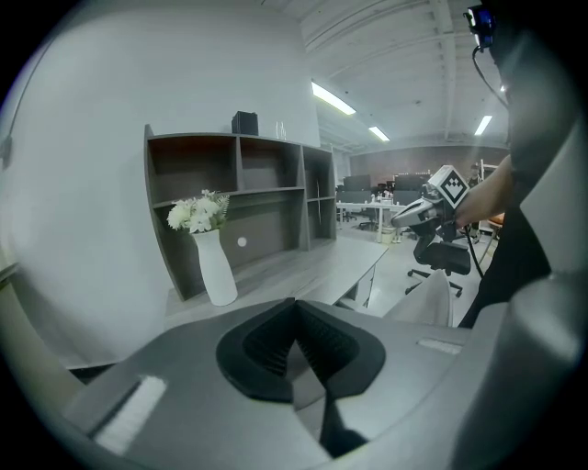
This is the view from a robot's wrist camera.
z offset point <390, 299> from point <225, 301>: 75.7 cm.
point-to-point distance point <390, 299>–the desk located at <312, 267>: 117.0 cm.
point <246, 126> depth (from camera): 46.3 cm.
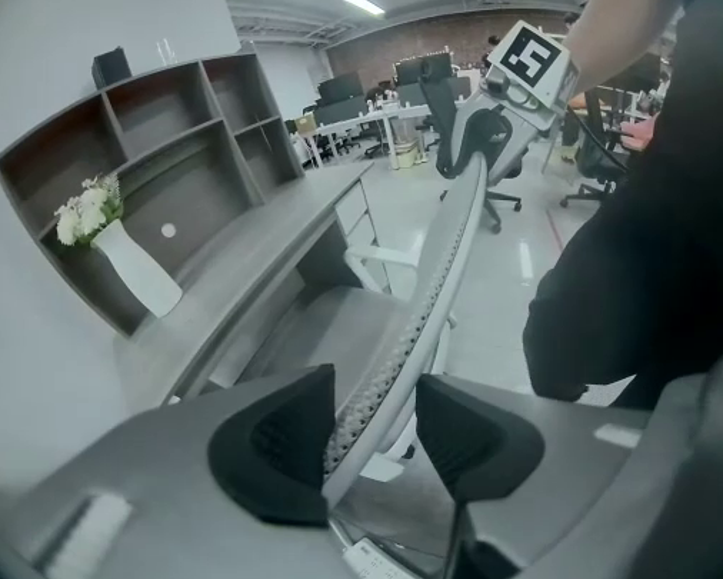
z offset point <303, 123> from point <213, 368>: 213.9 cm.
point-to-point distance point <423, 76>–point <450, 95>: 37.1 cm.
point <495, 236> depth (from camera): 131.4 cm.
